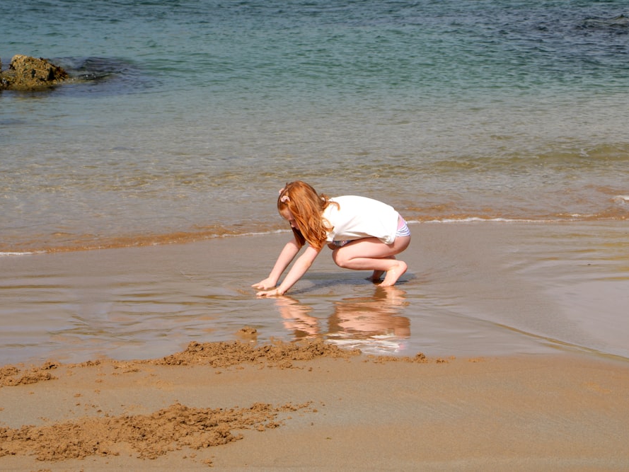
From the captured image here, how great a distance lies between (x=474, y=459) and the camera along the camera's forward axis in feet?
9.13

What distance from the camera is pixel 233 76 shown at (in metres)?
16.0

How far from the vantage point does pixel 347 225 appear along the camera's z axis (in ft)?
17.5

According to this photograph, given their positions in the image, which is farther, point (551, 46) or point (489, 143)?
point (551, 46)

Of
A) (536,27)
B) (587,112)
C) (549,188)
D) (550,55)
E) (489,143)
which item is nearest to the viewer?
(549,188)

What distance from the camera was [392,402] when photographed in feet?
10.7

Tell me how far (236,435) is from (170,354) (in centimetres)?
106

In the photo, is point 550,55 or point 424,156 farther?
point 550,55

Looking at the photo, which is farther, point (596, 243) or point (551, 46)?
point (551, 46)

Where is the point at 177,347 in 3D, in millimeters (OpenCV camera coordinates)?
(-707, 575, 4039)

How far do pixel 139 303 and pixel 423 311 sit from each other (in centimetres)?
176

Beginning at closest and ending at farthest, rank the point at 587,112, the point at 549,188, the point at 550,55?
the point at 549,188 < the point at 587,112 < the point at 550,55

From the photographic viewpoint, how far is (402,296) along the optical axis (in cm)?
510

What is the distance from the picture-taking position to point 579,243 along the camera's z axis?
21.3 ft

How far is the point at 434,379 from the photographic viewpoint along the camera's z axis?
3506 mm

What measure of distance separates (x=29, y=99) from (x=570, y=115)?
9771 mm

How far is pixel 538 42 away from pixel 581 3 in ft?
24.7

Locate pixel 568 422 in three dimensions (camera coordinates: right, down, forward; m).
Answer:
(0.99, 0.73, 3.07)

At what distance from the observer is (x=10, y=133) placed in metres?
11.4

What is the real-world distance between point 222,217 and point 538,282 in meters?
3.23

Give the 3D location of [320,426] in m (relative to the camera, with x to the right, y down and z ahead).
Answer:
(0.02, 0.74, 3.04)

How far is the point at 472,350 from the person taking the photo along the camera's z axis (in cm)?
394

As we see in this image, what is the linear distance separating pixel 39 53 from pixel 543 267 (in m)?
16.4
